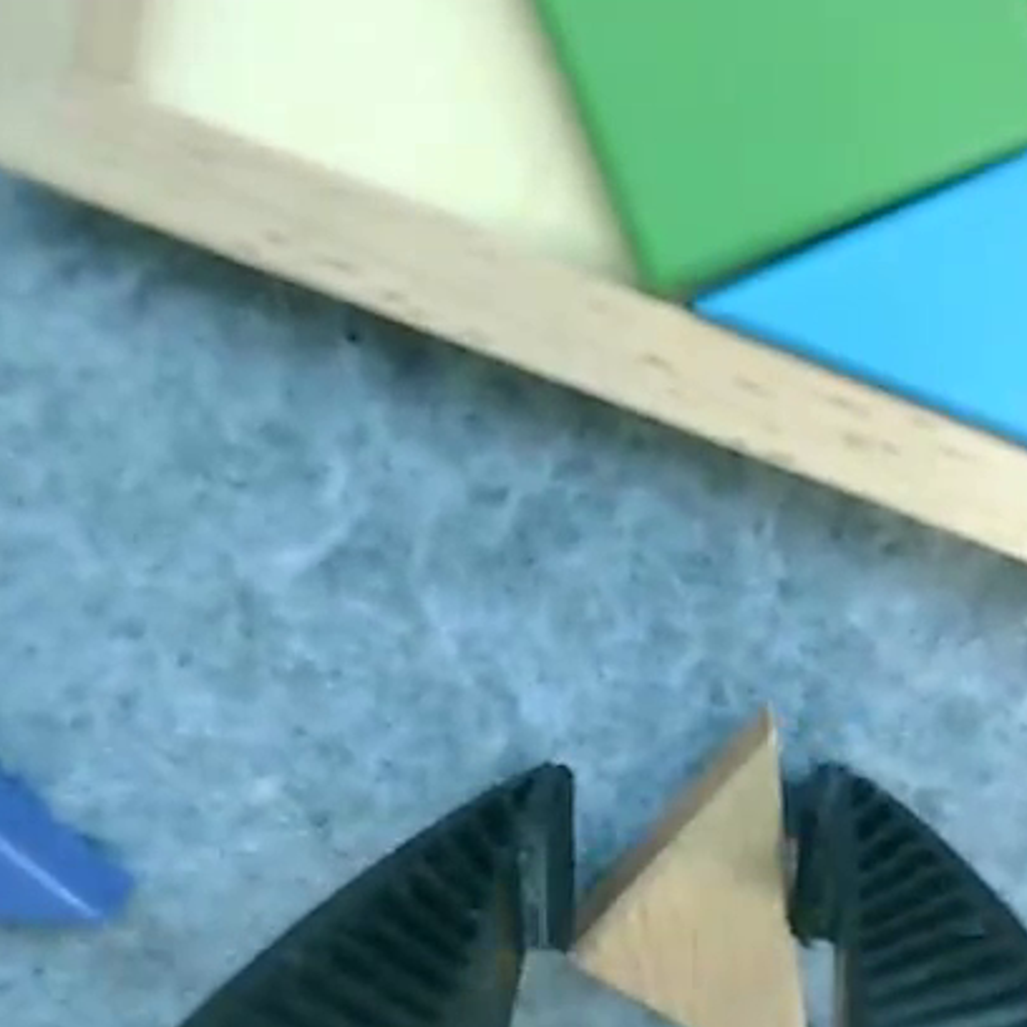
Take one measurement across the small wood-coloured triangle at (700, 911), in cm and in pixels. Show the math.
Actual size ≈ 2.1 cm
Edges: (581, 924), (784, 903)
Size in pixels = √((784 − 581)² + (924 − 903)²) = 204 px
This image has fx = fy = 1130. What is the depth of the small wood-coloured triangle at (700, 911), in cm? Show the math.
Distance = focal length × actual size / size in pixels = 1130 × 2.1 / 204 = 11.6 cm
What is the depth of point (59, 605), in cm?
11.5
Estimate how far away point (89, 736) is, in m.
0.120
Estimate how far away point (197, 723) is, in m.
0.119
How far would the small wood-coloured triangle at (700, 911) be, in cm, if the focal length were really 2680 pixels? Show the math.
Distance = focal length × actual size / size in pixels = 2680 × 2.1 / 204 = 27.6 cm
